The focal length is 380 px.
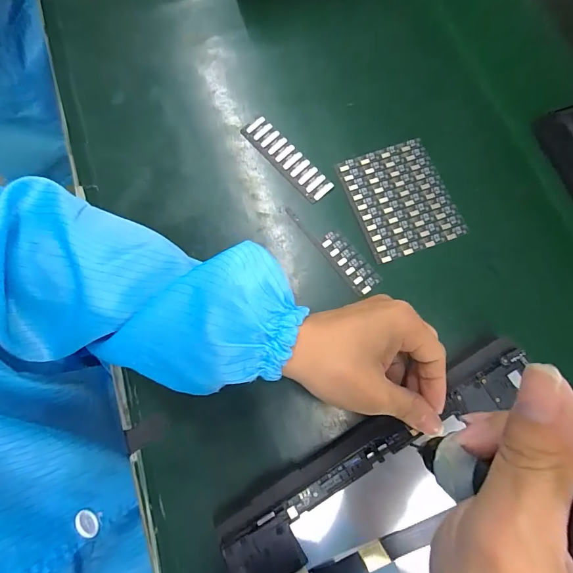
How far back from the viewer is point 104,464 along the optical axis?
0.990ft

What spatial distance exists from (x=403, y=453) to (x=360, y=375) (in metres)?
0.189

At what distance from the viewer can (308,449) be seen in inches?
10.84

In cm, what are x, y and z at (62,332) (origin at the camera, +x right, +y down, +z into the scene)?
(-15.5, 3.2, 26.4)

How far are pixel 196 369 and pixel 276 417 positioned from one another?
9.4cm

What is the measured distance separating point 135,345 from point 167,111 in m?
0.235

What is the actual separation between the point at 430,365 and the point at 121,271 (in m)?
0.205

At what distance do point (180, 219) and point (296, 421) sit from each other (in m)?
0.190

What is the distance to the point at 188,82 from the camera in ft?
1.196

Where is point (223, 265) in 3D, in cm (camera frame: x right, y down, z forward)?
(-3.8, -1.3, 22.7)

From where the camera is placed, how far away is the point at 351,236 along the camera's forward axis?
319 millimetres

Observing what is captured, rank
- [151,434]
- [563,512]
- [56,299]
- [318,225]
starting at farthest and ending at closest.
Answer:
1. [318,225]
2. [151,434]
3. [56,299]
4. [563,512]

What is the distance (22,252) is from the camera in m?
0.239

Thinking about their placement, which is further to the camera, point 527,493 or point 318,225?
point 318,225

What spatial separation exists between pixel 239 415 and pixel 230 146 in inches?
9.11

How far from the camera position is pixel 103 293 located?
0.234m

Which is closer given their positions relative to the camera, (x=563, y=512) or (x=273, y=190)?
(x=563, y=512)

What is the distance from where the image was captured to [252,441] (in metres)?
0.280

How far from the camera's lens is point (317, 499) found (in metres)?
0.244

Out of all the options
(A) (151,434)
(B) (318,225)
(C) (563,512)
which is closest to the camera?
(C) (563,512)

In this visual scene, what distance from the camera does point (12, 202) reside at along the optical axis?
9.70 inches

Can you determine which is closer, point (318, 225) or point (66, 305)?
point (66, 305)

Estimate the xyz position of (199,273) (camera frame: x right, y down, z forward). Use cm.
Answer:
(-5.1, -0.8, 22.4)
